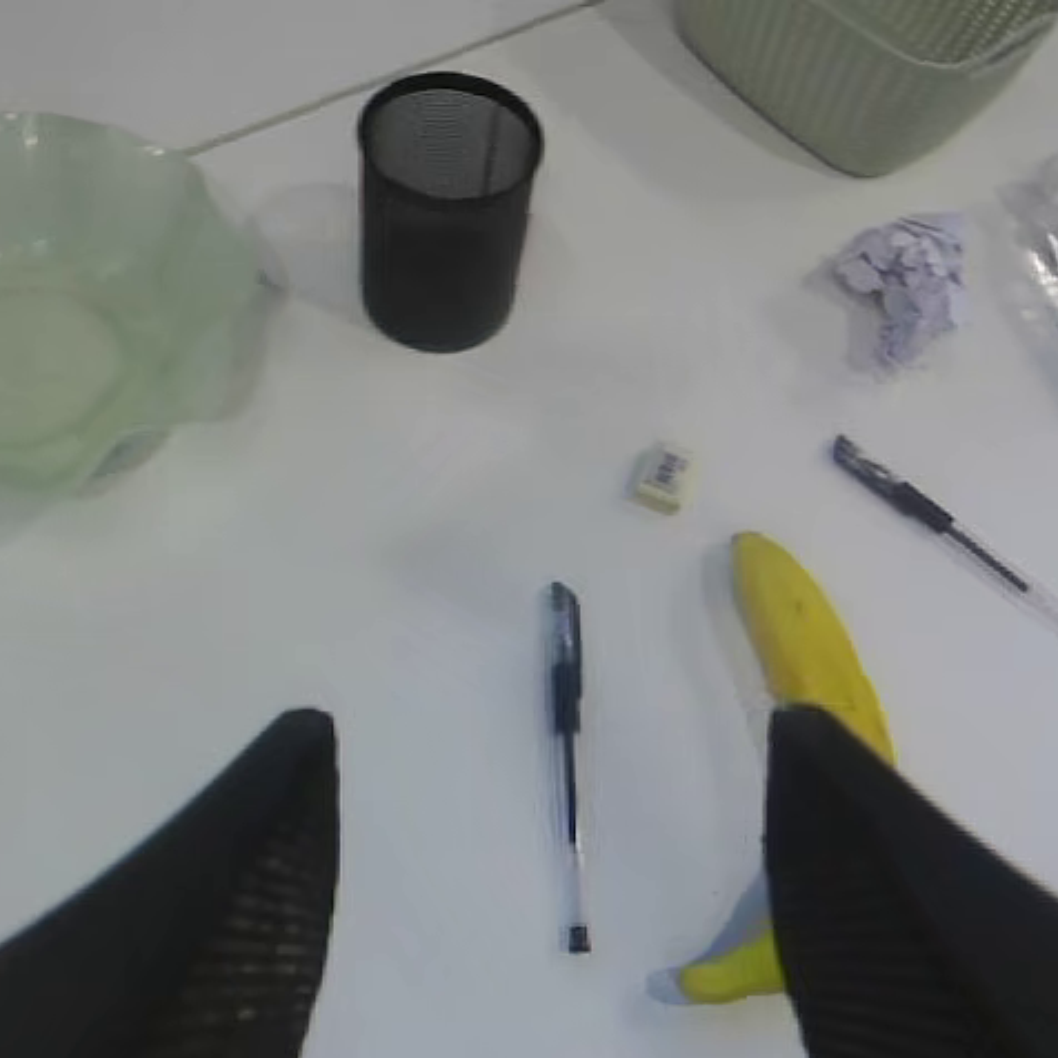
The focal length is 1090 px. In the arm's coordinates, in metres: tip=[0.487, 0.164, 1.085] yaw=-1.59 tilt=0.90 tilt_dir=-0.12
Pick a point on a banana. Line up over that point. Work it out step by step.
Banana: at (803, 643)
Where the gripper would land: (421, 1031)
Offset right in the picture: about 0.146 m
Offset up in the picture: about 0.144 m
Picture right, in the arm's axes = (cos(yaw), sin(yaw)) = (cos(-1.59), sin(-1.59)) = (-0.019, -1.000)
Picture up, in the arm's axes = (-sin(yaw), cos(yaw)) = (1.000, -0.019)
Move = offset right * picture right + offset up * picture up = 0.146 * (-0.019, -1.000) + 0.144 * (1.000, -0.019) = (0.141, -0.149) m
New position = tip + move = (0.487, 0.164) + (0.141, -0.149) = (0.628, 0.015) m
Length of the move = sqrt(0.141^2 + (-0.149)^2) = 0.205 m
Lined up to begin with (within 0.02 m)? 0.205 >= 0.02, so no
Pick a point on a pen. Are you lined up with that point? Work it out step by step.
Pen: at (872, 476)
Where the gripper would land: (421, 1031)
Offset right in the picture: about 0.201 m
Offset up in the picture: about 0.246 m
Picture right, in the arm's axes = (cos(yaw), sin(yaw)) = (cos(-1.59), sin(-1.59)) = (-0.019, -1.000)
Picture up, in the arm's axes = (-sin(yaw), cos(yaw)) = (1.000, -0.019)
Move = offset right * picture right + offset up * picture up = 0.201 * (-0.019, -1.000) + 0.246 * (1.000, -0.019) = (0.242, -0.206) m
New position = tip + move = (0.487, 0.164) + (0.242, -0.206) = (0.729, -0.042) m
Length of the move = sqrt(0.242^2 + (-0.206)^2) = 0.318 m
Lined up (within 0.02 m)? 0.318 >= 0.02, so no
